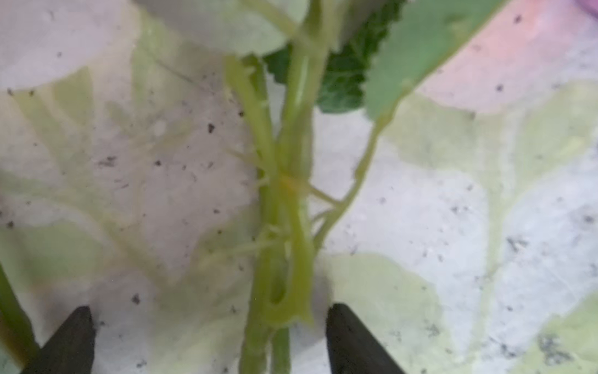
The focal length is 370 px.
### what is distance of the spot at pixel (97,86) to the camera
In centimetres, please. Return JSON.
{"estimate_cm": 7.7}

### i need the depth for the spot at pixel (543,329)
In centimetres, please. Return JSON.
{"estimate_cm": 12.4}

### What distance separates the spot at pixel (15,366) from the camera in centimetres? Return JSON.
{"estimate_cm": 9.6}

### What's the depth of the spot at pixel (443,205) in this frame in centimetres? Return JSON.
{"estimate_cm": 10.5}

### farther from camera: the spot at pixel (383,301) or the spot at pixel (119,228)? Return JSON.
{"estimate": "spot at pixel (383,301)"}

